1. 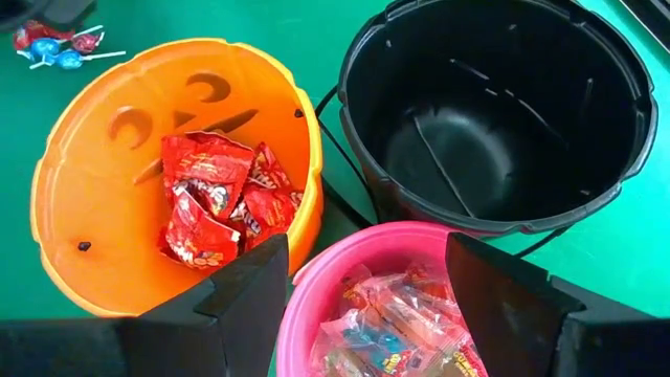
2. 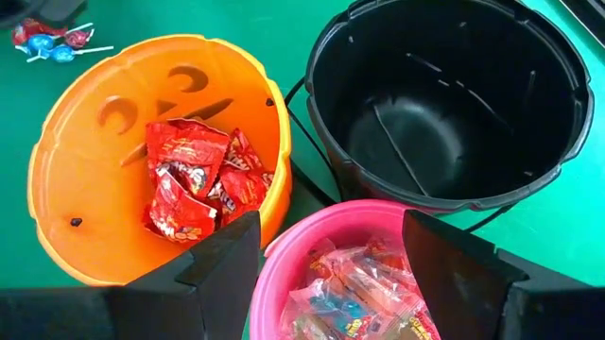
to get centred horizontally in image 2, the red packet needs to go right.
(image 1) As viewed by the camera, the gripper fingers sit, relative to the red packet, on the right.
